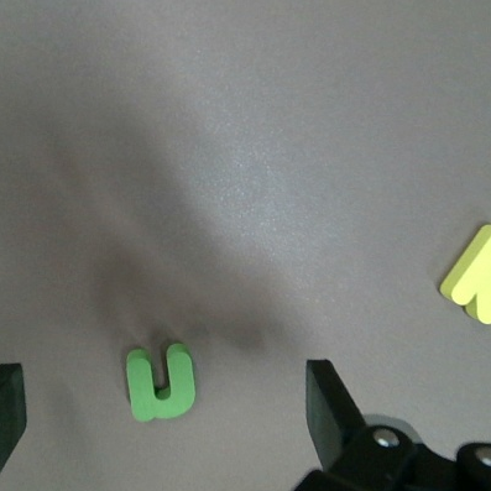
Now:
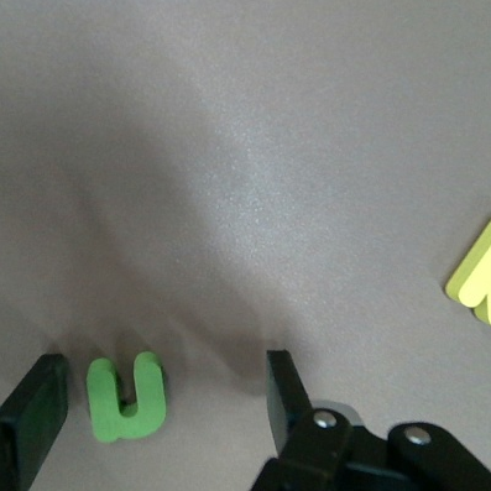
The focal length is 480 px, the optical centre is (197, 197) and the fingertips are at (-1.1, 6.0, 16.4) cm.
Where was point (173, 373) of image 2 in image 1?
[200, 361]
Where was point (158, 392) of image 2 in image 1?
[189, 378]
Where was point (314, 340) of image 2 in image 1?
[324, 334]
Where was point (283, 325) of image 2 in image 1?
[296, 320]
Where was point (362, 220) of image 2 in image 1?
[367, 228]
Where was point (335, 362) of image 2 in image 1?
[342, 353]
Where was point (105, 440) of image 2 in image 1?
[142, 420]
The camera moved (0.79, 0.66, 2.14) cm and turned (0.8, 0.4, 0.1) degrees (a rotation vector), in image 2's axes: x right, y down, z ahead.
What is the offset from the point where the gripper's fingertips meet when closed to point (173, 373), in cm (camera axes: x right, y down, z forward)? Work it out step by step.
In image 1: (200, 361)
Lens distortion: small
Without the rotation = (200, 361) rotated by (-0.8, -0.4, -0.1) degrees = (197, 369)
Disparity in x = 197 − 173 = 24 px
Pixels from centre = 197 − 197 = 0 px
Depth = (focal length × move right − pixels from centre × move ahead) ÷ disparity = (480 × 0.79 − 0 × 2.14) ÷ 24 = (379.2 − 0) ÷ 24 = 379.2 ÷ 24 = 15.8 cm
Right of the camera = (x − centre x) × depth ÷ focal length = (173 − 197) × 15.8 ÷ 480 = -0.8 cm
Down from the camera = (y − centre y) × depth ÷ focal length = (373 − 197) × 15.8 ÷ 480 = 5.8 cm
Offset = (right, down, depth) − fingertips = (-0.8, 5.8, 15.8) − (-1.1, 6.0, 16.4) = (0.3, -0.2, -0.6) cm
Is that point where the fingertips would close? yes
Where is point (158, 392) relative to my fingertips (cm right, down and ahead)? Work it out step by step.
In image 1: (189, 378)
Lens distortion: small
Without the rotation = (189, 378) rotated by (-0.8, -0.4, -0.1) degrees = (186, 386)
Disparity in x = 186 − 158 = 28 px
Pixels from centre = 186 − 197 = -11 px
Depth = (focal length × move right − pixels from centre × move ahead) ÷ disparity = (480 × 0.79 − (-11) × 2.14) ÷ 28 = (379.2 − (-23.54)) ÷ 28 = 402.74 ÷ 28 = 14.4 cm
Right of the camera = (x − centre x) × depth ÷ focal length = (158 − 197) × 14.4 ÷ 480 = -1.2 cm
Down from the camera = (y − centre y) × depth ÷ focal length = (392 − 197) × 14.4 ÷ 480 = 5.8 cm
Offset = (right, down, depth) − fingertips = (-1.2, 5.8, 14.4) − (-1.1, 6.0, 16.4) = (-0.1, -0.2, -2.0) cm
Is that point where the fingertips would close? yes
